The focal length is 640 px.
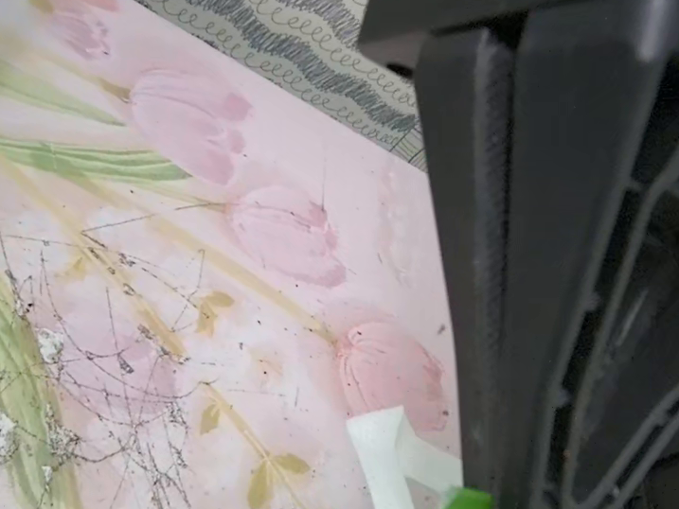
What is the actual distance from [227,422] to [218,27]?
366mm

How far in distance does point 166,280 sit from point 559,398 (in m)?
0.368

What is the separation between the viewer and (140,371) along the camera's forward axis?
0.384 meters

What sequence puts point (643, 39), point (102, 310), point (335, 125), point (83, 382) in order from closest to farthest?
point (643, 39) → point (83, 382) → point (102, 310) → point (335, 125)

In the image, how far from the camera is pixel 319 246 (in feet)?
1.708

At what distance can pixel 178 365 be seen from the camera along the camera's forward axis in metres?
0.399

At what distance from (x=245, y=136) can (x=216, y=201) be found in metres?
0.077

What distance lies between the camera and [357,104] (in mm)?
667

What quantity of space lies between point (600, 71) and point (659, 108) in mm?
10

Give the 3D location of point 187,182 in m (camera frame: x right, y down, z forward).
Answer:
(-0.107, -0.047, 0.479)

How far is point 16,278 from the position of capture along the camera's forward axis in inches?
14.72

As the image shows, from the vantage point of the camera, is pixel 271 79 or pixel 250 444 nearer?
pixel 250 444

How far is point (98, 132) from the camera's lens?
0.460 meters

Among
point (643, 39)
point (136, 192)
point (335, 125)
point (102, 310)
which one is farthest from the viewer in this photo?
point (335, 125)

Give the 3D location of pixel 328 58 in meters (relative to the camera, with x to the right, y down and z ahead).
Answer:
(-0.007, -0.174, 0.631)

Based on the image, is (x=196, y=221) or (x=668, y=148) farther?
(x=196, y=221)

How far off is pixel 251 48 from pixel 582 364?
1.929 ft

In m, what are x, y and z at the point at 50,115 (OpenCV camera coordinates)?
(-0.186, -0.083, 0.445)

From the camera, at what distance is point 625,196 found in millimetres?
77

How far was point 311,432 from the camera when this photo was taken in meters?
0.425

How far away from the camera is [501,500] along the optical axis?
0.307ft

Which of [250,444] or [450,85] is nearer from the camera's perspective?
[450,85]

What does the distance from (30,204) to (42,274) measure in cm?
4.5
